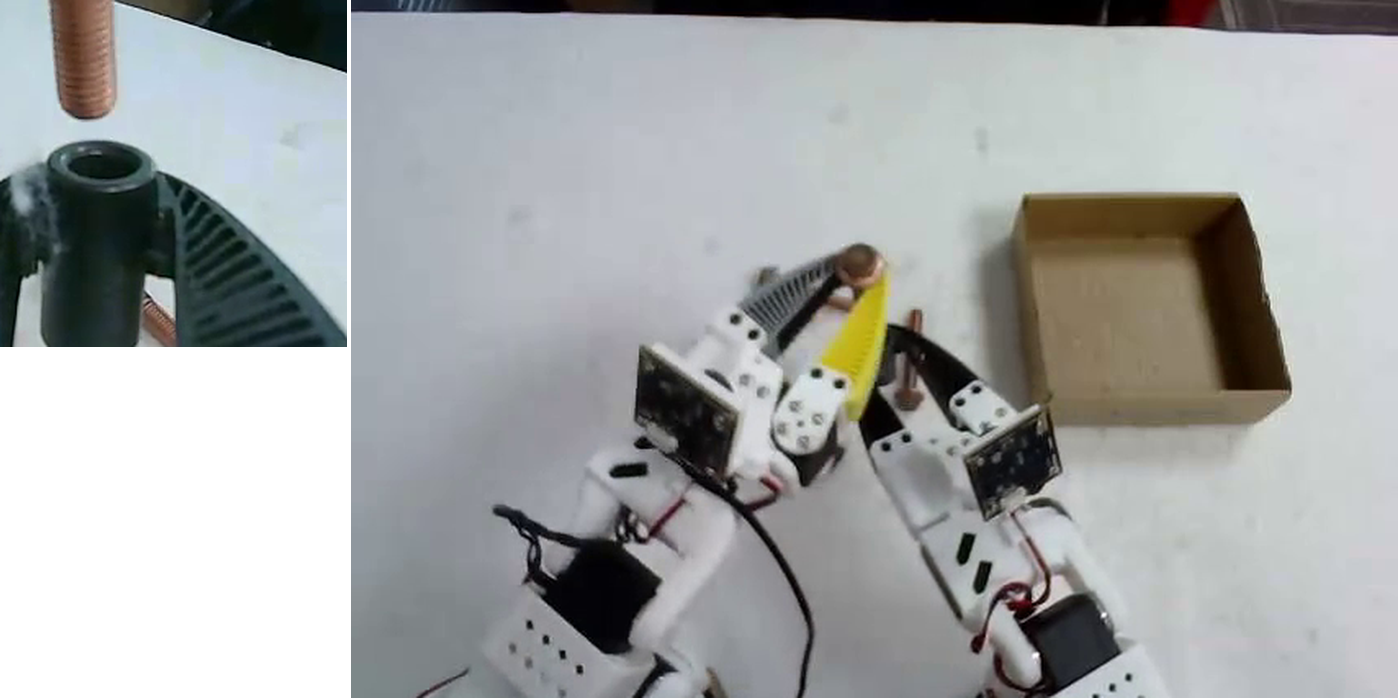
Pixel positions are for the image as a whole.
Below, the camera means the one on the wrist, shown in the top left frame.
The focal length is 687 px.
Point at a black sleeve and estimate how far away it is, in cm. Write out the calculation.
Position in the image: (100, 246)
Edges: (48, 251), (149, 254)
Apparent size = √((149 − 48)² + (254 − 251)²) = 101 px
Actual size ≈ 1.8 cm
Distance from the camera = focal length × actual size ÷ apparent size = 687 × 1.8 ÷ 101 = 12.2 cm
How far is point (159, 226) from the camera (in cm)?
12.0
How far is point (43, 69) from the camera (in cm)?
45.4
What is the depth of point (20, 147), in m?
0.373
